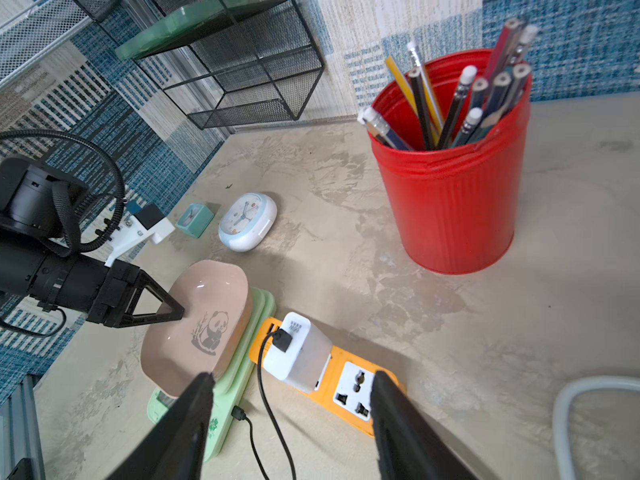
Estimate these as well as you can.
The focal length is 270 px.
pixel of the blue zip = No blue zip visible
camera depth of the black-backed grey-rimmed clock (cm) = No black-backed grey-rimmed clock in this image
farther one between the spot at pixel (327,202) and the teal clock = teal clock
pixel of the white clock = (247,223)
